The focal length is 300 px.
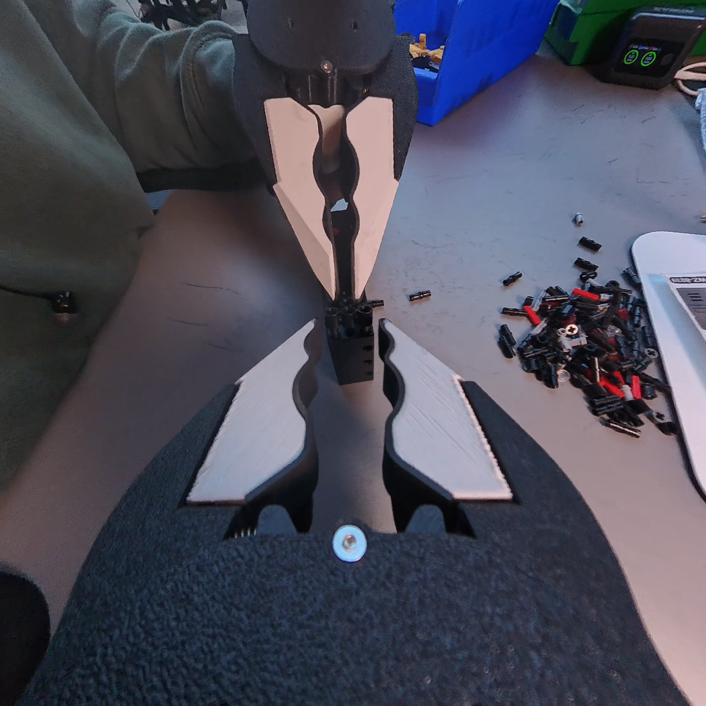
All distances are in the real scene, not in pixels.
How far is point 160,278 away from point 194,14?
13.345 feet

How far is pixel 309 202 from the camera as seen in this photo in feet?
0.484

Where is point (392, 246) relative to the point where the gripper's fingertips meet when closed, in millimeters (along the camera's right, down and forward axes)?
(35, -80, 110)

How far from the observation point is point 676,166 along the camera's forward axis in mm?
291

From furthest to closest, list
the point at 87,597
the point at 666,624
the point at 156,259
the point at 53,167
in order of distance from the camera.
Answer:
the point at 156,259 → the point at 53,167 → the point at 666,624 → the point at 87,597

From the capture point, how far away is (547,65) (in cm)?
41.7

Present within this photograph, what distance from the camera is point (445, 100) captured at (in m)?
0.337

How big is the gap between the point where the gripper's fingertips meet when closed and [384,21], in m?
0.150

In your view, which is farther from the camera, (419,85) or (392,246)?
(419,85)

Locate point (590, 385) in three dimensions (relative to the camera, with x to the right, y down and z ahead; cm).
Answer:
(14.7, 2.0, 18.4)

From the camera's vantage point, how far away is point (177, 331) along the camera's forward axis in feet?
0.758

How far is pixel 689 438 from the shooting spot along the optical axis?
16.7cm

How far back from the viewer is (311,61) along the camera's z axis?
0.143 metres

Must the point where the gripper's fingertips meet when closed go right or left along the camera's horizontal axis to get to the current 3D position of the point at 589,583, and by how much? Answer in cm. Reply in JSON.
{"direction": "right", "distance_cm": 4.0}

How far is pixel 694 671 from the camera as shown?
4.95 inches

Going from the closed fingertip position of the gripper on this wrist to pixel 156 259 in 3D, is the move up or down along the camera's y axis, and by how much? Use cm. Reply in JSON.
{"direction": "up", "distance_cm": 7.2}

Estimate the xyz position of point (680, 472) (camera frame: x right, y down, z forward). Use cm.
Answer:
(18.0, 6.6, 16.3)

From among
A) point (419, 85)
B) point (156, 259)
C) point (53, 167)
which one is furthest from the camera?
point (419, 85)

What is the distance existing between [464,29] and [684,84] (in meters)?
0.310

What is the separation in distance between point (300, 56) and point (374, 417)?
19.4 centimetres

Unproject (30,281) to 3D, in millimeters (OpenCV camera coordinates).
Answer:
(-197, -44, 181)

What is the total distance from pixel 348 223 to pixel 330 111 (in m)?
0.059

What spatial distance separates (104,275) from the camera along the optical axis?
23.5 centimetres

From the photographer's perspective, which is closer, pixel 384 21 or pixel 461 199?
pixel 384 21

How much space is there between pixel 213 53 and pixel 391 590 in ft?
1.164

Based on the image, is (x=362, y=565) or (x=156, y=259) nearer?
(x=362, y=565)

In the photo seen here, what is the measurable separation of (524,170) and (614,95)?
0.208m
